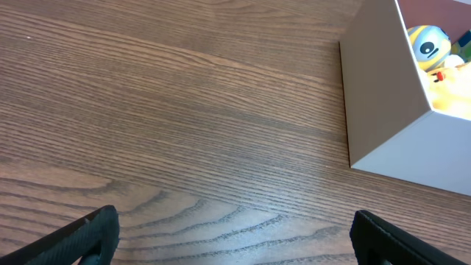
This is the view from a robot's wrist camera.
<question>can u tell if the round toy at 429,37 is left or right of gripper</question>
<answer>right</answer>
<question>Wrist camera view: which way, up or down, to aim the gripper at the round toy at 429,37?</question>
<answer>up</answer>
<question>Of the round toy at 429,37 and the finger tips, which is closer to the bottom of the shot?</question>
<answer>the finger tips</answer>
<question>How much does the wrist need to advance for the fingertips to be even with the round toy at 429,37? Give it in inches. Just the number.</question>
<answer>8.1</answer>
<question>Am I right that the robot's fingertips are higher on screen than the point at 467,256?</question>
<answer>yes</answer>
